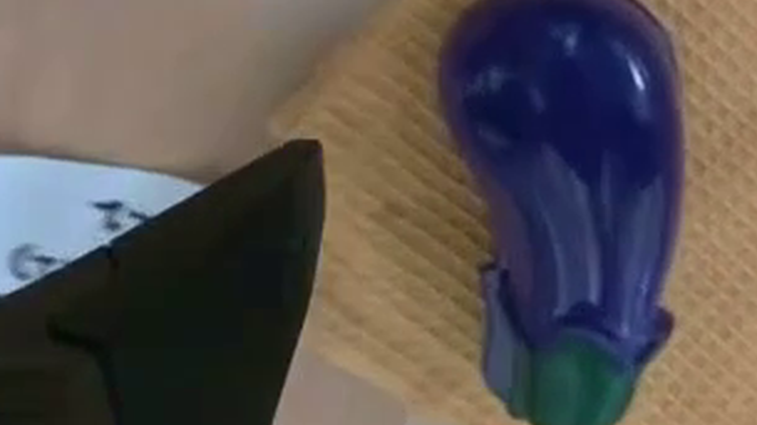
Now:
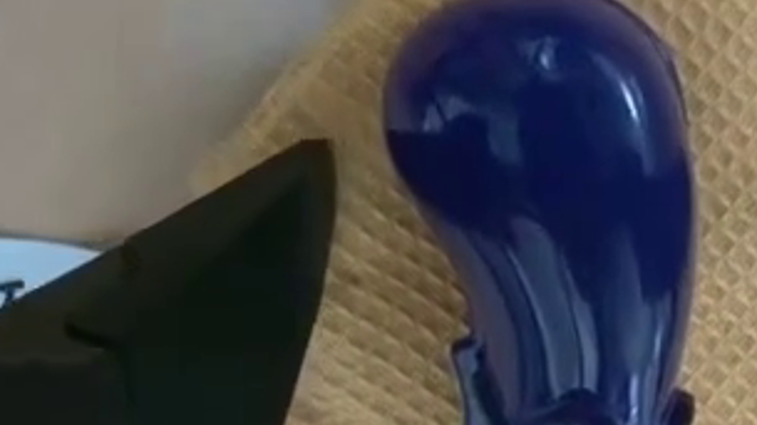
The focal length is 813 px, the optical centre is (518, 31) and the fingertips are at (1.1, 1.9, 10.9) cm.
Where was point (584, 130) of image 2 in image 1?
[600, 99]
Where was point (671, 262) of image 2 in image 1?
[664, 211]
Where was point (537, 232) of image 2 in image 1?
[557, 180]
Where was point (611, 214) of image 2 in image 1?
[618, 168]
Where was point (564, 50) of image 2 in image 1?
[585, 34]
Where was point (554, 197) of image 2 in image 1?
[574, 151]
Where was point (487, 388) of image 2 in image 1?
[508, 300]
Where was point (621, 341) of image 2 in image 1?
[619, 266]
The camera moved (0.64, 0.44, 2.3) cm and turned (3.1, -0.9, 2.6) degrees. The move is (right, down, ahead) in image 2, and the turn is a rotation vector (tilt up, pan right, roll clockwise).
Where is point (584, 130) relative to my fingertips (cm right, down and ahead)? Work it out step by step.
Same point in image 1: (600, 99)
Lens distortion: small
Without the rotation = (600, 99) rotated by (-3.1, 0.9, -2.6) degrees = (617, 140)
Disparity in x = 617 - 584 = 33 px
Pixels from centre = 617 - 518 = 99 px
Depth = (focal length * move right - pixels from centre * move ahead) / disparity = (813 * 0.64 - 99 * 2.3) / 33 = (520.32 - 227.7) / 33 = 292.62 / 33 = 8.9 cm
Right of the camera = (x - centre x) * depth / focal length = (584 - 518) * 8.9 / 813 = 0.7 cm
Down from the camera = (y - centre y) * depth / focal length = (130 - 31) * 8.9 / 813 = 1.1 cm
From the fingertips = (right, down, depth) - fingertips = (0.7, 1.1, 8.9) - (1.1, 1.9, 10.9) = (-0.4, -0.8, -2.0) cm
Between the fingers? maybe
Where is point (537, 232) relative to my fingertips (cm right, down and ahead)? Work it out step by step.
Same point in image 1: (557, 180)
Lens distortion: small
Without the rotation = (557, 180) rotated by (-3.1, 0.9, -2.6) degrees = (578, 224)
Disparity in x = 578 - 537 = 41 px
Pixels from centre = 578 - 518 = 60 px
Depth = (focal length * move right - pixels from centre * move ahead) / disparity = (813 * 0.64 - 60 * 2.3) / 41 = (520.32 - 138) / 41 = 382.32 / 41 = 9.3 cm
Right of the camera = (x - centre x) * depth / focal length = (537 - 518) * 9.3 / 813 = 0.2 cm
Down from the camera = (y - centre y) * depth / focal length = (232 - 31) * 9.3 / 813 = 2.3 cm
From the fingertips = (right, down, depth) - fingertips = (0.2, 2.3, 9.3) - (1.1, 1.9, 10.9) = (-0.9, 0.4, -1.6) cm
Between the fingers? yes
